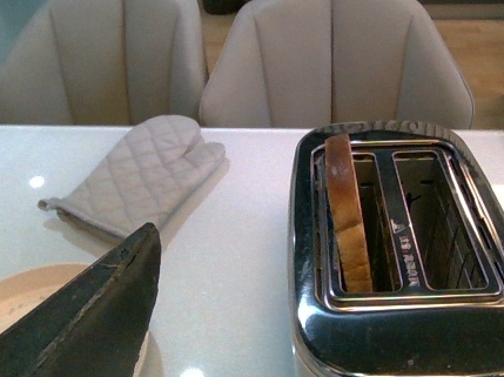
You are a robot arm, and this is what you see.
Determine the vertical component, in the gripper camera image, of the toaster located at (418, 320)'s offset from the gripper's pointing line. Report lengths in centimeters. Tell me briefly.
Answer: Approximately 14.9 cm down.
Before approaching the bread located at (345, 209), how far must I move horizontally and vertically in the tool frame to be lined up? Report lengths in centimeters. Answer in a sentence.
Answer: The gripper should go 1.2 cm right and 11.7 cm down.
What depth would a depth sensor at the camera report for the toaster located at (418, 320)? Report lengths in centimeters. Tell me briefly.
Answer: 26.1 cm.
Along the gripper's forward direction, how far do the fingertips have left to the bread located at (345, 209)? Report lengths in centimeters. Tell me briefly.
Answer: 15.7 cm along the approach axis.
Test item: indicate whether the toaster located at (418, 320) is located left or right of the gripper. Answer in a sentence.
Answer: That's right.
